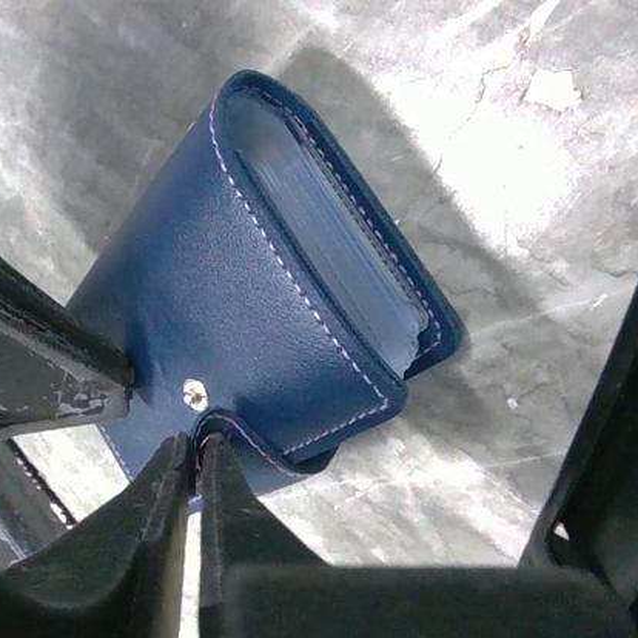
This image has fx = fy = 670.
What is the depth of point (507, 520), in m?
0.15
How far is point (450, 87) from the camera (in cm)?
12.1
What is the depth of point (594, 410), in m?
0.09
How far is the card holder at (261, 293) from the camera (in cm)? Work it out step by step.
Physical size ≈ 6.8 cm
Opposite edges: (146, 193), (336, 448)
Size in the image = √((336 - 146)² + (448 - 193)²) = 318 px
Depth = focal length · physical size / size in the image = 670 · 6.8 / 318 = 14.3 cm
